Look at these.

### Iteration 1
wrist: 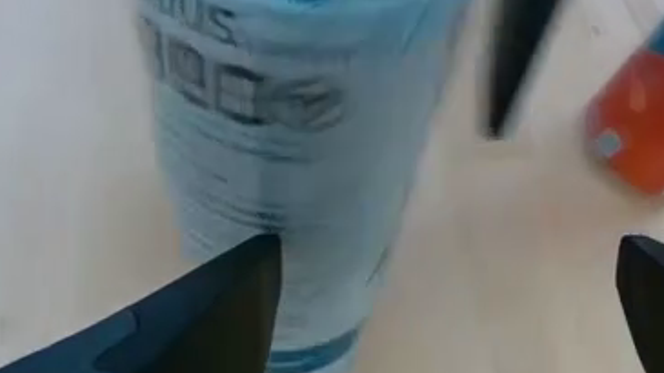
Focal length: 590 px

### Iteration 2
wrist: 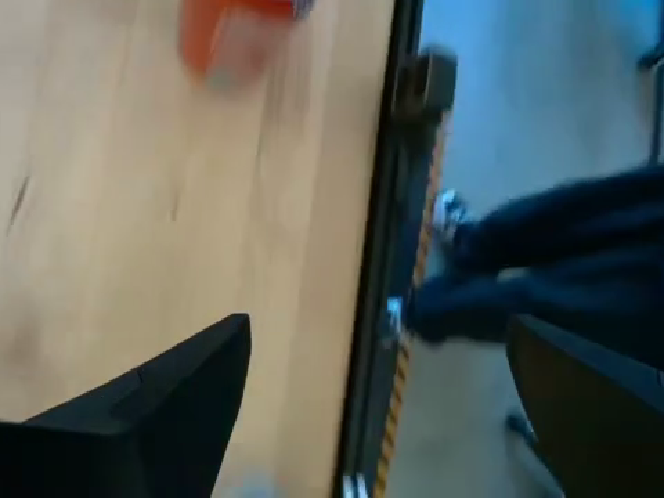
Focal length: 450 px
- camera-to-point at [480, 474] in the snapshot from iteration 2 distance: 1404 millimetres.
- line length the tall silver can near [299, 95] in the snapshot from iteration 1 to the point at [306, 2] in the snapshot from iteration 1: 17 millimetres.
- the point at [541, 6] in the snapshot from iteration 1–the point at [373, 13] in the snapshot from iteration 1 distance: 77 millimetres.
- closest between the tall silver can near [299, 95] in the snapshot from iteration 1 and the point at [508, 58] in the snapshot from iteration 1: The tall silver can near [299, 95] in the snapshot from iteration 1.
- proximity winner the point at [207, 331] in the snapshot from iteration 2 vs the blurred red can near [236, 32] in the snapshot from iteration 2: The point at [207, 331] in the snapshot from iteration 2.
